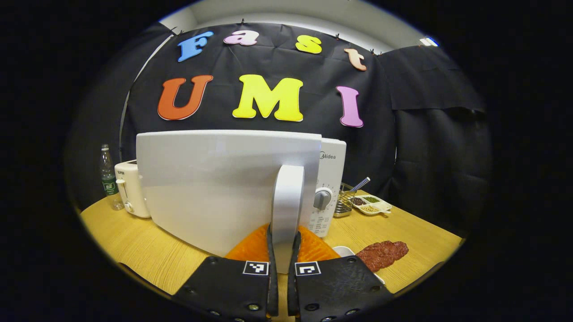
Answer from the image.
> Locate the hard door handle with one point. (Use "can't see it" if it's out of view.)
287,210
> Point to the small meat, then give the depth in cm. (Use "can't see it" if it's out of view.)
381,254, 12.9cm
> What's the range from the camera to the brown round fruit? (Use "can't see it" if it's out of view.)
can't see it
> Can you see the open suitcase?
Nope
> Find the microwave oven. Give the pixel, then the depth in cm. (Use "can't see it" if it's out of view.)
331,161, 22.4cm
